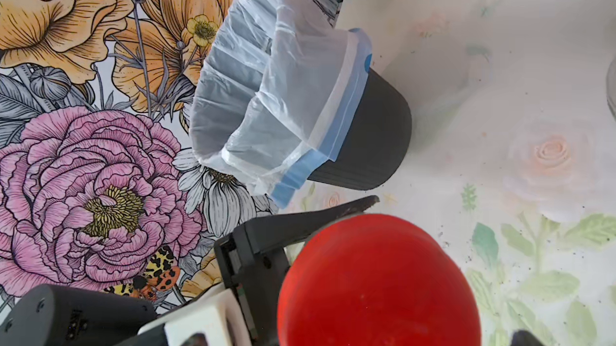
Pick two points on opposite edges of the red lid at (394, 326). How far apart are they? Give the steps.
Real size ~ 6.2 cm
Opposite edges: (278, 326), (479, 326)
Apparent size = 479 - 278 = 201 px
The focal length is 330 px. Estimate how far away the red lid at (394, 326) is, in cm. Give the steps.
Depth = focal length * real size / apparent size = 330 * 6.2 / 201 = 10.2 cm
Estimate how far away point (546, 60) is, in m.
0.419
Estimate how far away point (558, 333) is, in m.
0.340
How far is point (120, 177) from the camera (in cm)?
61.9
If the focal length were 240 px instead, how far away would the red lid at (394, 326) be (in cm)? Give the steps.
Depth = focal length * real size / apparent size = 240 * 6.2 / 201 = 7.4 cm
